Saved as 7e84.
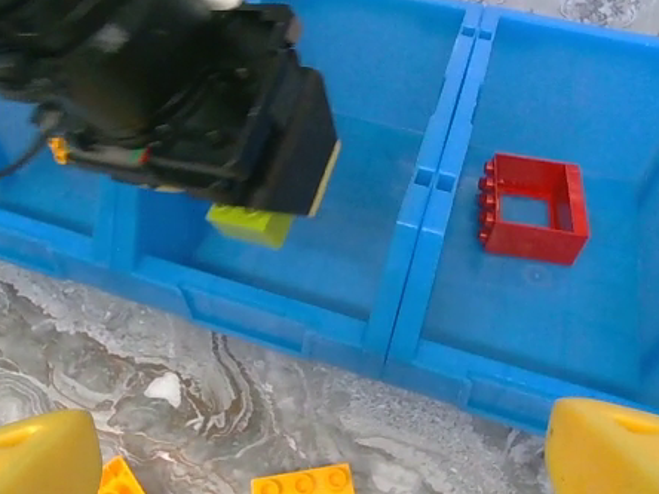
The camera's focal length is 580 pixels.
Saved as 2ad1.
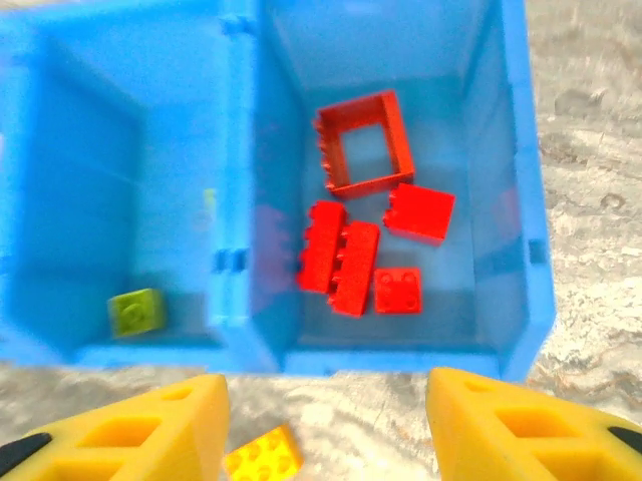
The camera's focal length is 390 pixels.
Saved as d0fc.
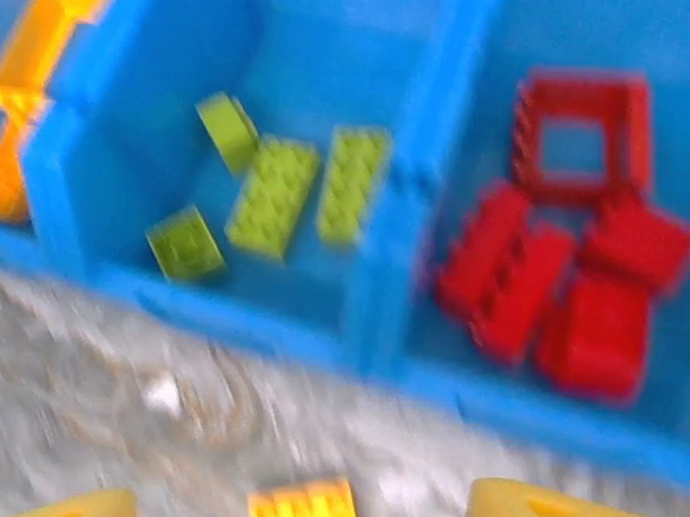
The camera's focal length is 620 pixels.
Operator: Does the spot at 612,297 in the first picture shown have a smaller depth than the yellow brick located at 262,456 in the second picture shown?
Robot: no
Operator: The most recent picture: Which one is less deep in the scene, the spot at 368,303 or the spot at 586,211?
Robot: spot at 368,303
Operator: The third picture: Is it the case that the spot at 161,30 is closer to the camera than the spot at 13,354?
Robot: yes
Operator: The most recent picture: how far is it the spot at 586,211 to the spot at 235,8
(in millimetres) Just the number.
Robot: 224
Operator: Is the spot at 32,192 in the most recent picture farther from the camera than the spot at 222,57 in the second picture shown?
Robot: yes
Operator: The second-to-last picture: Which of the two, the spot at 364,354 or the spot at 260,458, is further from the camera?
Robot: spot at 260,458
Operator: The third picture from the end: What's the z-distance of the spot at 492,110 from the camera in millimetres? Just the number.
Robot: 415
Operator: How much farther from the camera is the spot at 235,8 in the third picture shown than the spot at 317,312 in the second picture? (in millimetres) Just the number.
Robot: 58
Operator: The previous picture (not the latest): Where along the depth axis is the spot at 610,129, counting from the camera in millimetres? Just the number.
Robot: 280
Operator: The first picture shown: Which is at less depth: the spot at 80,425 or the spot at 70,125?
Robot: spot at 80,425
